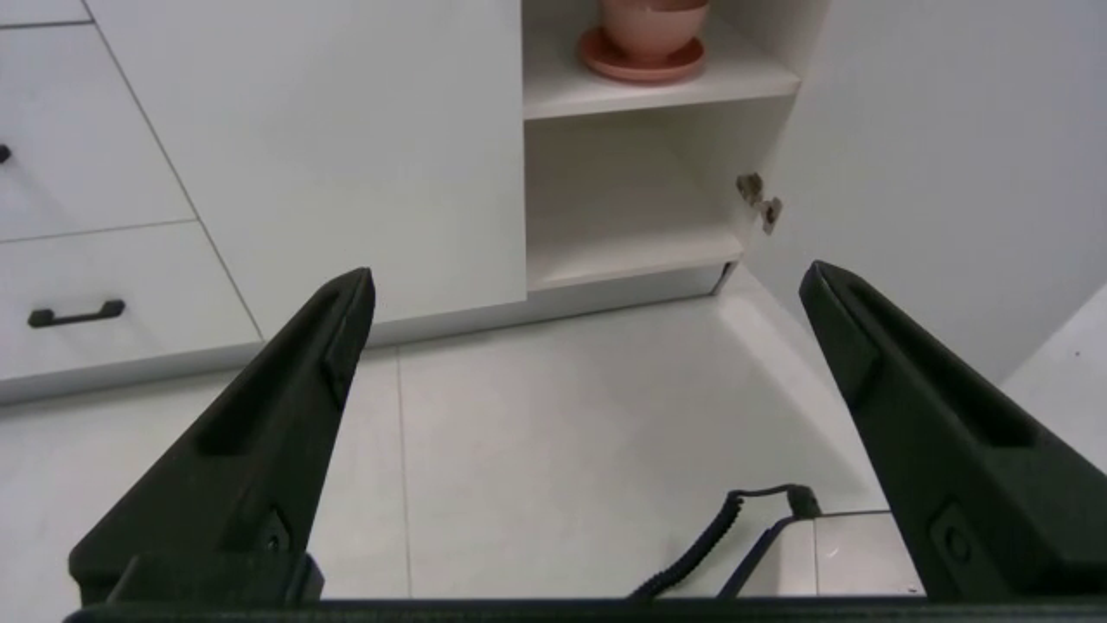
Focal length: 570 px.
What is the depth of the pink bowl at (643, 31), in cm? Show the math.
Actual span ≈ 11.4 cm
Edges: (606, 31), (697, 31)
Apparent span = 697 - 606 = 91 px
Distance = focal length * actual span / apparent span = 570 * 11.4 / 91 = 71.4 cm
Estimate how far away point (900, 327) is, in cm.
10.3
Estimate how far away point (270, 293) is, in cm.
72.6
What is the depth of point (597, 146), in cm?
107.5
